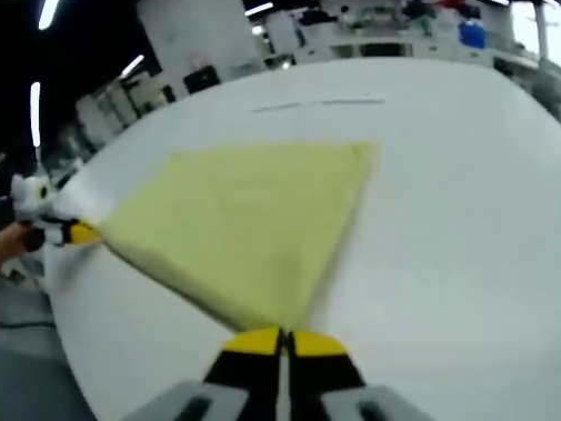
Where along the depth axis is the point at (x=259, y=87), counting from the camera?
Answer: The camera is 74.3 centimetres from the point at (x=259, y=87).
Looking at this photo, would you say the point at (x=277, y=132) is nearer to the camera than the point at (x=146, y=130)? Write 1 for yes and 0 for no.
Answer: 1
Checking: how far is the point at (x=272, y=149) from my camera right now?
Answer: Roughly 29.6 centimetres.
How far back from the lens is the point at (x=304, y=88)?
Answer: Somewhere near 54.8 centimetres.
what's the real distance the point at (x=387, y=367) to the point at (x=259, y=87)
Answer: They're about 84.1 centimetres apart.
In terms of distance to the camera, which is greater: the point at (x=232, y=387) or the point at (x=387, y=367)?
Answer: That's the point at (x=387, y=367).
